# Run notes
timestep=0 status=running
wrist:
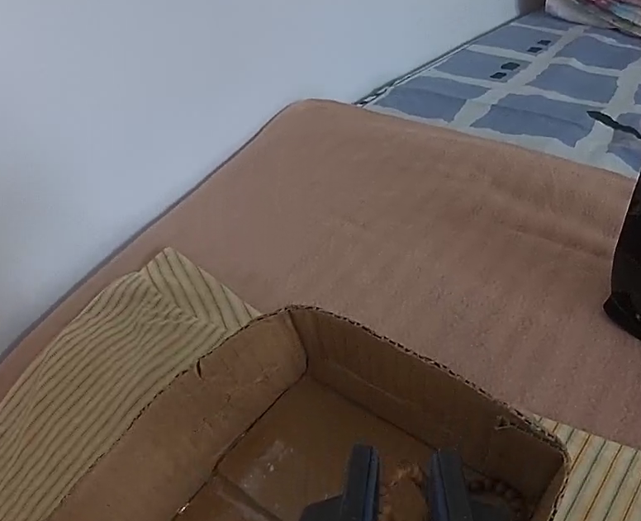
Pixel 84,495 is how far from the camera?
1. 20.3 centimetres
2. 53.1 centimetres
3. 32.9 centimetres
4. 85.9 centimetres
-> 1
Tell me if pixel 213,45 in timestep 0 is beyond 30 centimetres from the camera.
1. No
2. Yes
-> 2
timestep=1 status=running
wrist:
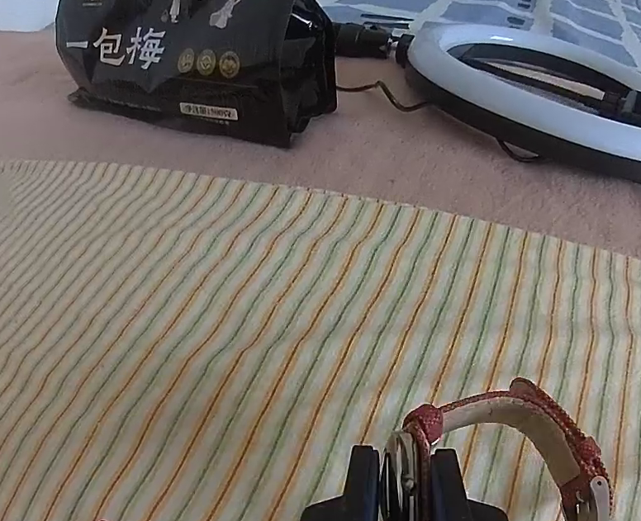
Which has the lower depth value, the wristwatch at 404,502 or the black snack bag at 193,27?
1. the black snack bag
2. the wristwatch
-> 2
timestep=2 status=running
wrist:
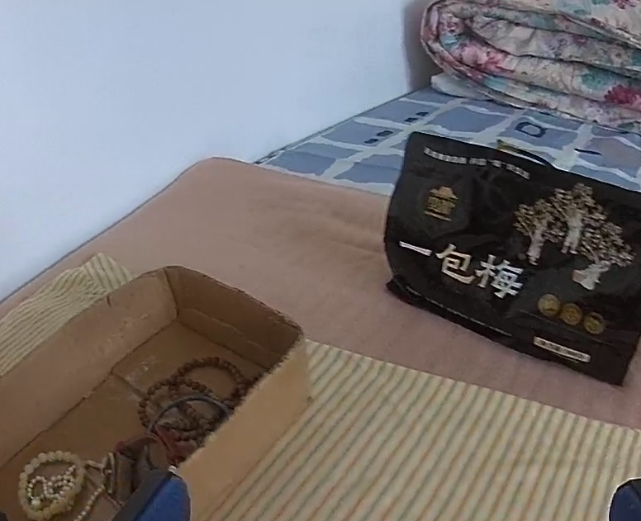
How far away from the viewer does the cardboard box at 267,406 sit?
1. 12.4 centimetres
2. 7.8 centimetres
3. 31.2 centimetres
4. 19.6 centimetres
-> 3
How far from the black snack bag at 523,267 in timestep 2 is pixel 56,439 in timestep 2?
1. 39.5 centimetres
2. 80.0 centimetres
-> 1
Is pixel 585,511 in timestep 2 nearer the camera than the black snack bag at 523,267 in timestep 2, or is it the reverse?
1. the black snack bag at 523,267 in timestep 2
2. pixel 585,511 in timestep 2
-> 2
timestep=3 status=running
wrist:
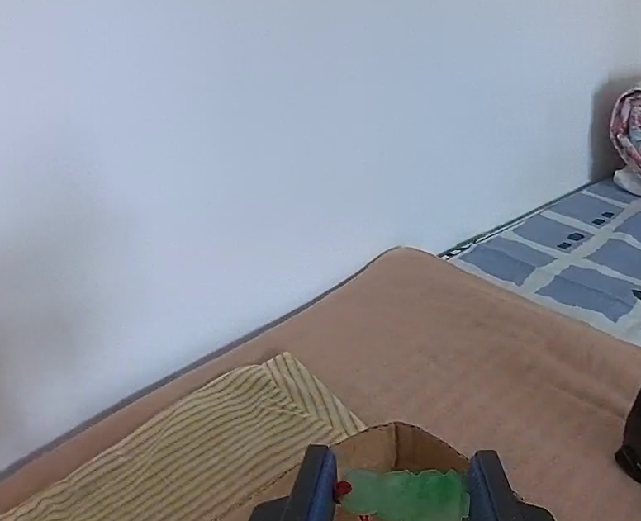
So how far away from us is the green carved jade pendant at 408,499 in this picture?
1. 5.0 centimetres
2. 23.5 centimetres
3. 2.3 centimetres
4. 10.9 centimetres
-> 4
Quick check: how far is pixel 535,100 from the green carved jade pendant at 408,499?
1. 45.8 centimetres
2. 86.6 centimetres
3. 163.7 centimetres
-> 2
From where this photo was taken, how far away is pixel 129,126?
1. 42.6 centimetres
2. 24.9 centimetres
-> 1
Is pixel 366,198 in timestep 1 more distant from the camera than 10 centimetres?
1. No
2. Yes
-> 2
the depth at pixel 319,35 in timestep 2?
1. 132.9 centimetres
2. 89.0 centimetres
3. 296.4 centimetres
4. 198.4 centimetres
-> 2
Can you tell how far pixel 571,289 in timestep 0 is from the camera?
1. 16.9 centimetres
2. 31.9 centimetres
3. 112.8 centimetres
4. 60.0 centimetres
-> 2
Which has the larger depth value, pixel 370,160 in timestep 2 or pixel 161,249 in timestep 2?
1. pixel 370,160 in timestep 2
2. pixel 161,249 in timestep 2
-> 1
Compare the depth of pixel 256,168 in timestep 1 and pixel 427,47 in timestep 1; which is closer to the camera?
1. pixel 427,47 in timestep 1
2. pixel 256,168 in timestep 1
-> 2
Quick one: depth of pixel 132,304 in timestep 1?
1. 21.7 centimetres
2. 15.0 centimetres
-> 1
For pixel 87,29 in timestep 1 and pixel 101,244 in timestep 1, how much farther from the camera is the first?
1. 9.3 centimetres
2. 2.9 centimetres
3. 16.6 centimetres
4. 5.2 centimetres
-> 1
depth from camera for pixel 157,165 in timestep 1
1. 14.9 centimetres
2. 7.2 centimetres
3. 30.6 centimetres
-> 3
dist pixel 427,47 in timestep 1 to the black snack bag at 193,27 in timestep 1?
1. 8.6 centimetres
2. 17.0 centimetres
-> 2
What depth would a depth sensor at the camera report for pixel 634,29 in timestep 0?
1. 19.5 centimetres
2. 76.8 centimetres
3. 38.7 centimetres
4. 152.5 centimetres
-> 2
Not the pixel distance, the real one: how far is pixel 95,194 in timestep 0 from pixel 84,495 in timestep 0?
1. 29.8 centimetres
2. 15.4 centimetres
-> 1
